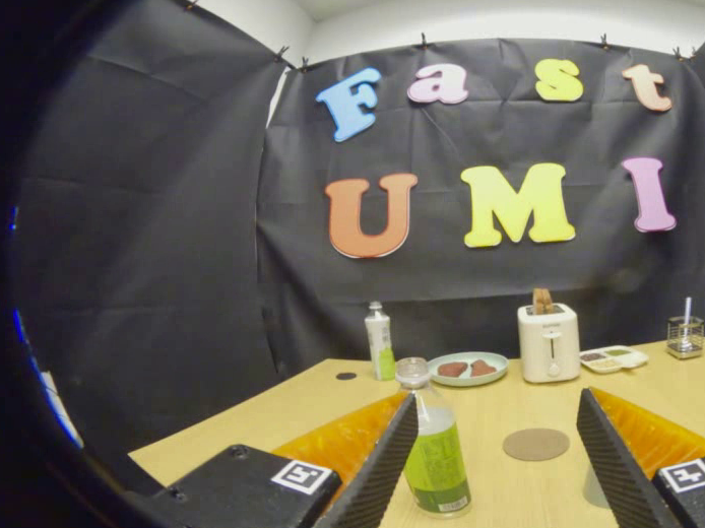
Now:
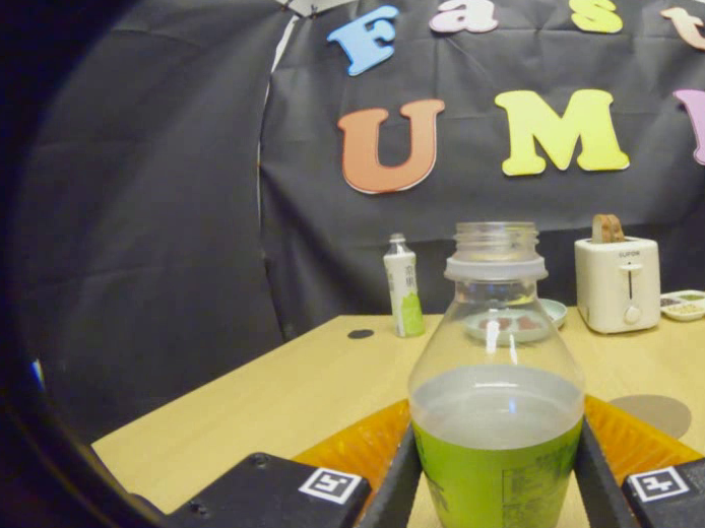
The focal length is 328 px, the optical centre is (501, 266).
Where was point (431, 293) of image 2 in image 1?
[403, 345]
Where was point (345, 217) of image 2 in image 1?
[332, 277]
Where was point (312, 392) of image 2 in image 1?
[313, 419]
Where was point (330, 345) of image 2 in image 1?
[321, 384]
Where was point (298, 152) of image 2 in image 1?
[290, 214]
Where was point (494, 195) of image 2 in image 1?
[457, 263]
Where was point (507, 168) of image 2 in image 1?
[468, 240]
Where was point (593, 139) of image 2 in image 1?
[544, 213]
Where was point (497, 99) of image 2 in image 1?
[462, 174]
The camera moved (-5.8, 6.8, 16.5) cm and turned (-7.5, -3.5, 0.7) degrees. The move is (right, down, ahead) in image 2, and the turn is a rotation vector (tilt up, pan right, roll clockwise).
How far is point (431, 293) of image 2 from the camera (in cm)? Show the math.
Same point in image 1: (403, 345)
Lens distortion: too large to triangulate
Estimated depth ≈ 80.8 cm
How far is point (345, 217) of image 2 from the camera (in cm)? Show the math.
Same point in image 1: (332, 277)
Lens distortion: too large to triangulate
Estimated depth ≈ 79.5 cm
